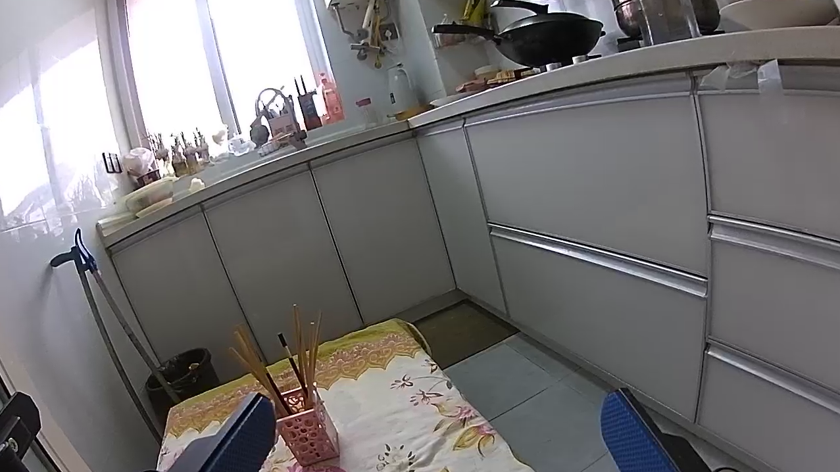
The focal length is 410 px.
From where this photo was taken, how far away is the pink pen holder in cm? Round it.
about 56 cm
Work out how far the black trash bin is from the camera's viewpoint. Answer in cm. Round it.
about 102 cm
